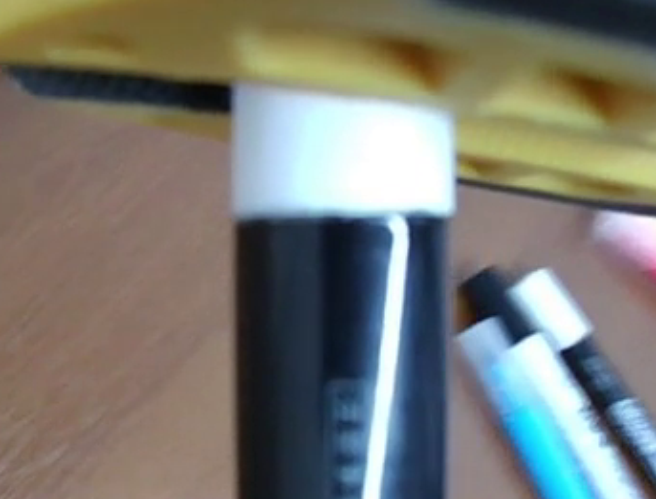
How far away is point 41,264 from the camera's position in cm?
23.0

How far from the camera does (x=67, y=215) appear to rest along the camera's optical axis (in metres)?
0.241

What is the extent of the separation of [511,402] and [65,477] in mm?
157

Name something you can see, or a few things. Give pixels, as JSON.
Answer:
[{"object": "white band", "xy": [341, 153]}]

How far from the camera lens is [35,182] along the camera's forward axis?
0.241 meters

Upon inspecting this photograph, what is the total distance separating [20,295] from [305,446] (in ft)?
0.635

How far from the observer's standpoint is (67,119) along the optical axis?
25.7 centimetres

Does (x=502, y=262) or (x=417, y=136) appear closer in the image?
(x=417, y=136)

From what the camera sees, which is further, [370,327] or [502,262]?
[502,262]

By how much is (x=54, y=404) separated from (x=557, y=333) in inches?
7.39

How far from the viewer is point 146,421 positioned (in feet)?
0.732

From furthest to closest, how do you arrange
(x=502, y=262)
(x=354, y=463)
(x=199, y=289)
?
(x=502, y=262) > (x=199, y=289) > (x=354, y=463)

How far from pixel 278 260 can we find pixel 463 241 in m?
0.272

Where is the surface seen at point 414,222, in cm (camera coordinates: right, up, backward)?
(0.5, 0.2, -5.0)

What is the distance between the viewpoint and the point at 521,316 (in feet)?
0.968

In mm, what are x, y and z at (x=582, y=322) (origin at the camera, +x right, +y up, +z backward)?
(107, -30, -328)

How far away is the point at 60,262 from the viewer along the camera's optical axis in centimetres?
23.3

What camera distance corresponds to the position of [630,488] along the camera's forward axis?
0.927 feet
